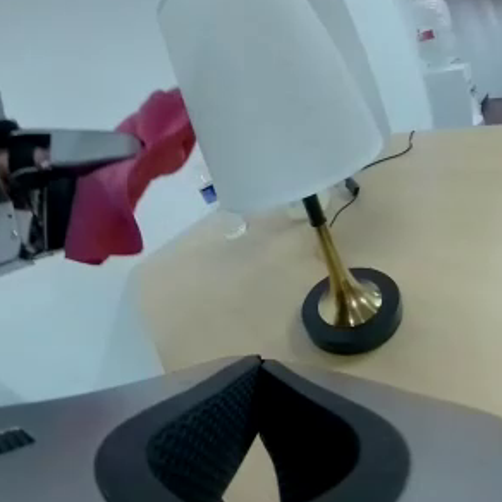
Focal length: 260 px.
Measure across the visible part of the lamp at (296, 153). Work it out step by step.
Actual span ≈ 12.8 cm
Endpoints: (217, 193), (369, 117)
Apparent span = sqrt((369 - 217)^2 + (193 - 117)^2) = 170 px
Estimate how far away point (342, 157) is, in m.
0.17
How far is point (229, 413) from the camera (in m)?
0.08
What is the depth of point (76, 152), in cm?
16.8
